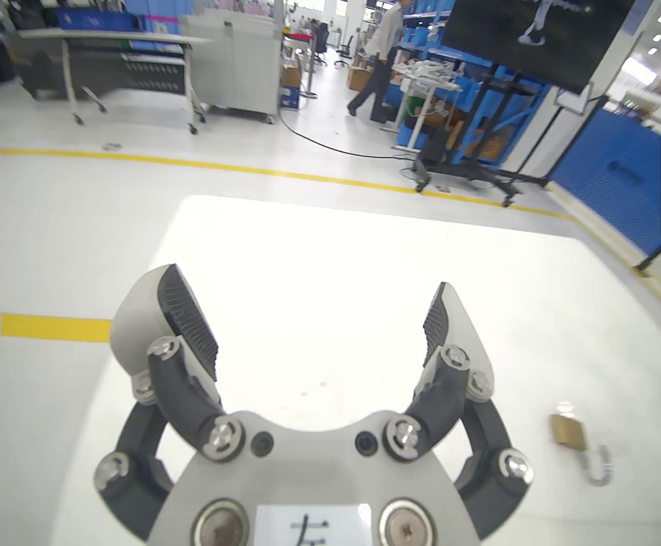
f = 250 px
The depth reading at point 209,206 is 44 cm.
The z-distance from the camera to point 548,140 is 260 cm.
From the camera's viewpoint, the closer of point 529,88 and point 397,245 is point 397,245.
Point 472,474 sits 7 cm from the camera.
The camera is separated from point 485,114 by 216 cm.
